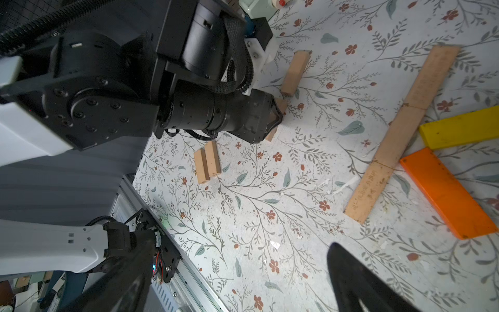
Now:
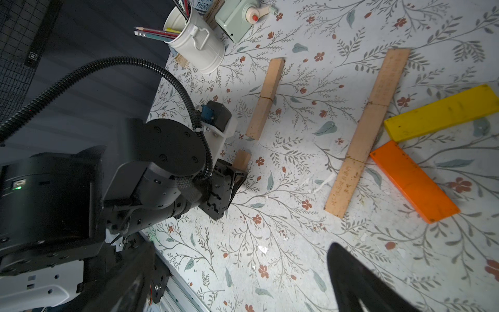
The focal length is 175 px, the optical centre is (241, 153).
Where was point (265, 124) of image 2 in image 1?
[285, 119]
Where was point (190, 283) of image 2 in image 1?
[200, 268]
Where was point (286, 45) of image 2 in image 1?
[314, 34]
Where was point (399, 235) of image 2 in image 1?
[424, 247]
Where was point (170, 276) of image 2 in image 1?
[180, 259]
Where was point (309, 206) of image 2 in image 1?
[327, 207]
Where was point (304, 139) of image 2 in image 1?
[327, 137]
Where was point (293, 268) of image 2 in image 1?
[305, 267]
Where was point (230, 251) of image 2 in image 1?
[241, 243]
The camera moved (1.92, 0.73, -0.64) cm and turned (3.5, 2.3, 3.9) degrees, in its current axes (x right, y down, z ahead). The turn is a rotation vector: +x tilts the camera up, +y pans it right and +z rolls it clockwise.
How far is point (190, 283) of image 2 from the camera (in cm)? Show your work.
Match in image 1: (200, 268)
Lens distortion: small, but non-square pixels can throw off triangulation
Depth ≈ 35.7 cm
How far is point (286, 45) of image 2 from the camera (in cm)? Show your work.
Match in image 1: (314, 34)
Lens distortion: small, but non-square pixels can throw off triangulation
Depth ≈ 35.0 cm
